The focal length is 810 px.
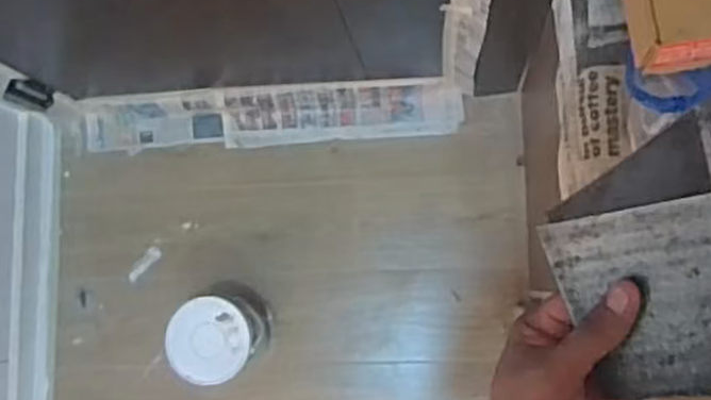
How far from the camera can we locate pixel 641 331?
428mm

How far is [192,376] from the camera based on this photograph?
5.428 ft

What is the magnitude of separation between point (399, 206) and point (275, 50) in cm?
46.5

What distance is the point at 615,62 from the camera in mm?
874

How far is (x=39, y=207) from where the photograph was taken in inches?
77.56

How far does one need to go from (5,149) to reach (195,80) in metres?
0.450

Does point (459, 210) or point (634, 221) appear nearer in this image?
point (634, 221)

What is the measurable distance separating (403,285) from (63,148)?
0.908 metres

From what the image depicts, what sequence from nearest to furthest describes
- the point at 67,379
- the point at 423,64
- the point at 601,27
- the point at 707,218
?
the point at 707,218 → the point at 601,27 → the point at 423,64 → the point at 67,379

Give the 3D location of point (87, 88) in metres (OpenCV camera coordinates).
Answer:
(-0.649, -0.271, 1.960)

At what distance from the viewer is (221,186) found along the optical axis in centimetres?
191.1

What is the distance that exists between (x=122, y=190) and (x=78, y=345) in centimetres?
37.0

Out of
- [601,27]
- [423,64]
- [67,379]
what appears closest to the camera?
[601,27]

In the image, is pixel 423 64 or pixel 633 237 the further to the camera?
pixel 423 64

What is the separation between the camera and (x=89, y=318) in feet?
6.257

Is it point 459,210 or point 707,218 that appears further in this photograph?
point 459,210

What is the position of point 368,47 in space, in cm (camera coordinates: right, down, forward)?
(2.7, -31.1, 162.9)

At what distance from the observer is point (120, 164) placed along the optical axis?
1890mm

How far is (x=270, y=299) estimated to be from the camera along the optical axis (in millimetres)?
1905

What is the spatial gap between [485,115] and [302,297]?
60.3 cm

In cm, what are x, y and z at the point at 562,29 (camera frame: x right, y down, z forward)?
(24.4, -20.2, 94.0)

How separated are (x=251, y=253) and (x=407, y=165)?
1.380ft

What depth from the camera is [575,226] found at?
44.5 cm
